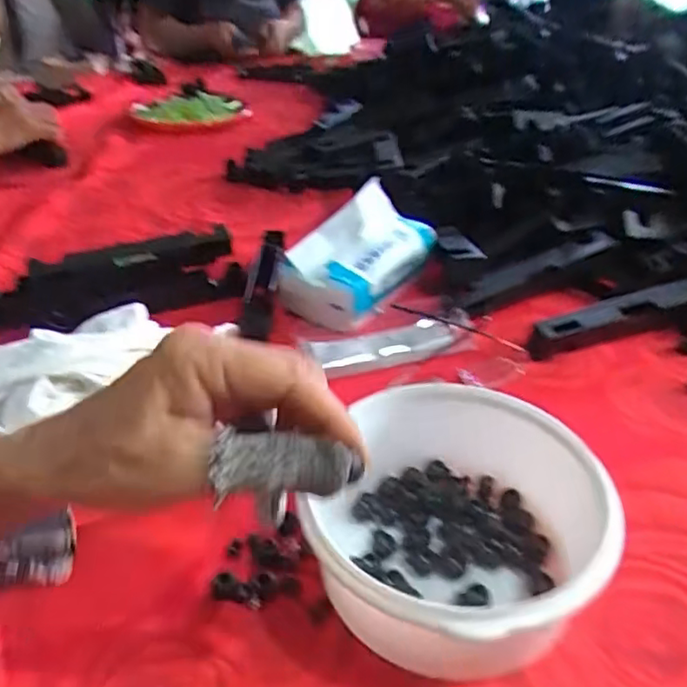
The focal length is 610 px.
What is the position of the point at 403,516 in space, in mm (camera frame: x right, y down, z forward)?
(39, 111, 392)

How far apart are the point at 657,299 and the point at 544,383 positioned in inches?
5.40

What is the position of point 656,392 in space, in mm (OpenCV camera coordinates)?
(255, 40, 498)

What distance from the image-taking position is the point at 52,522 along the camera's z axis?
0.34 m

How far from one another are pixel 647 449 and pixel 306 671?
28.8 centimetres

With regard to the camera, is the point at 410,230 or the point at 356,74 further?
the point at 356,74

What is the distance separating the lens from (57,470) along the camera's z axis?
0.731 feet

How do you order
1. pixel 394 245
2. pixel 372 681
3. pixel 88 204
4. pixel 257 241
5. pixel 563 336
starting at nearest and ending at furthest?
pixel 372 681 → pixel 563 336 → pixel 394 245 → pixel 257 241 → pixel 88 204

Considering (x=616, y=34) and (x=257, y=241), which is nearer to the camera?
(x=257, y=241)

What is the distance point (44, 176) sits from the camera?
88.2 cm

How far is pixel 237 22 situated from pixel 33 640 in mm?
1321

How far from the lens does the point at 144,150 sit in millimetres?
998

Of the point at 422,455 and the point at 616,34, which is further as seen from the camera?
the point at 616,34

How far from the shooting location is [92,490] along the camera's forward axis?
21.9 centimetres

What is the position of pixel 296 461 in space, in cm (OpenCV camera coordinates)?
(-1.6, 4.2, 21.7)

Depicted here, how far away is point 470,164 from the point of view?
0.77 metres

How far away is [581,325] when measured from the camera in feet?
1.73

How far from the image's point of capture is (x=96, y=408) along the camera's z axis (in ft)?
0.74

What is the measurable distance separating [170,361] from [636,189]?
0.58m

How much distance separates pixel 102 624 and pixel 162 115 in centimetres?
96.1

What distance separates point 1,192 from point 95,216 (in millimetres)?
160

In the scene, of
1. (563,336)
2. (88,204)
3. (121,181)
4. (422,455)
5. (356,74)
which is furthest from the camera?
(356,74)

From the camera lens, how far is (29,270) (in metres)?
0.61
